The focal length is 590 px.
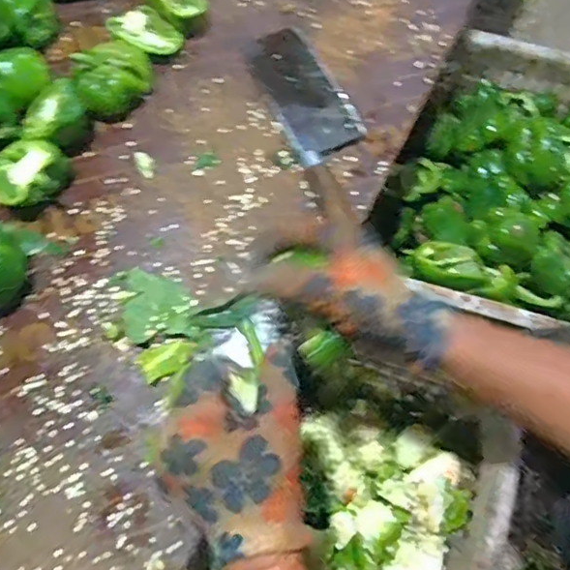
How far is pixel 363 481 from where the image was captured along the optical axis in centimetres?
55.2

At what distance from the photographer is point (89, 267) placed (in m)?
0.513

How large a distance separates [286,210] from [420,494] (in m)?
0.264

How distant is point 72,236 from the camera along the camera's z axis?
522 millimetres

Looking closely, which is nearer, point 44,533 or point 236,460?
point 236,460

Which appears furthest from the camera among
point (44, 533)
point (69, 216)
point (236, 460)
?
point (69, 216)

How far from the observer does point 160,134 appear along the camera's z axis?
0.549 m

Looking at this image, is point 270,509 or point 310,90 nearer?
point 270,509

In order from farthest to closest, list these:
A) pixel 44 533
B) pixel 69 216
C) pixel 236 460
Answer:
pixel 69 216
pixel 44 533
pixel 236 460

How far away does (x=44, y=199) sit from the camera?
51.5 centimetres

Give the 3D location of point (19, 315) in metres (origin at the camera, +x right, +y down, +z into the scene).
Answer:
(-0.217, 0.022, 0.501)

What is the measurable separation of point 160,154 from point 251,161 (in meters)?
0.085

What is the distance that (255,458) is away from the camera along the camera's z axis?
0.331 metres

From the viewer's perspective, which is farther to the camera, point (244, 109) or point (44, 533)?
point (244, 109)

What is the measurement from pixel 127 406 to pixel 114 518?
77mm

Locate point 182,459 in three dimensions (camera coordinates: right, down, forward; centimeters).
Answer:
(-5.4, 9.1, 33.1)

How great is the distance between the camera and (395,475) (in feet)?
1.823

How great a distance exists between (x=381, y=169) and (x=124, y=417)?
1.003 feet

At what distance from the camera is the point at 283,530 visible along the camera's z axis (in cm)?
32.5

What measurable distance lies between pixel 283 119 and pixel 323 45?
9.9 cm

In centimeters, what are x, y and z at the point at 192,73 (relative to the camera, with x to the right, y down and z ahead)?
(-9.3, -21.2, 56.8)

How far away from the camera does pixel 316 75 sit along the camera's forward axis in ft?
1.834

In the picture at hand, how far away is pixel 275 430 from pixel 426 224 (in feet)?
1.348
